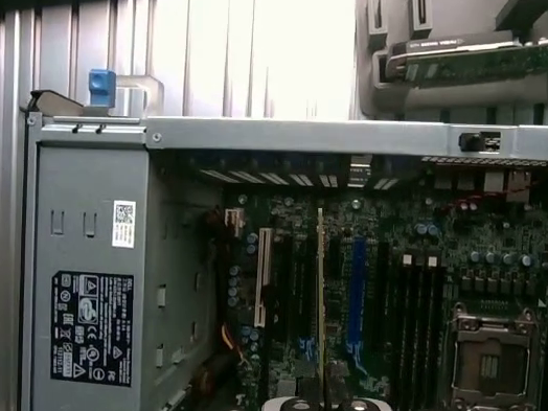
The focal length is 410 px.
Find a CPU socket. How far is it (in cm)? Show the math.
Location: (496, 356)
Endpoints: (453, 360), (537, 362)
Apparent size = sqrt((537 - 453)^2 + (362 - 360)^2) = 84 px
Real size ≈ 6.9 cm
Depth = focal length * real size / apparent size = 410 * 6.9 / 84 = 33.7 cm
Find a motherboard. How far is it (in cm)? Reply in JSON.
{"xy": [465, 280], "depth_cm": 34.3}
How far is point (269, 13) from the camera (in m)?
0.373
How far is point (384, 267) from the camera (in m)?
0.354
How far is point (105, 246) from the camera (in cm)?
23.1
